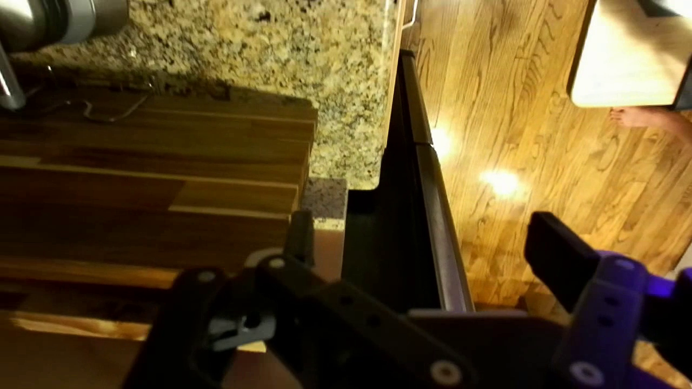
Note to self: check how much farther the spot at (x=576, y=203) is from the camera than the spot at (x=125, y=59). No need to be exact. Don't use digits.
=> one hundred thirty-three centimetres
Which sits further from the lens, the spot at (x=516, y=256) or the spot at (x=425, y=85)?
=> the spot at (x=516, y=256)
depth of the spot at (x=245, y=353)
No need to be exact. Don't use digits.
=> forty centimetres
Depth estimate for the spot at (x=380, y=59), please. No need to be exact. Don't use digits.
=> fifty-four centimetres
Depth reading at the spot at (x=625, y=215)? No need to be exact. Don't use digits.
=> one hundred ninety-one centimetres
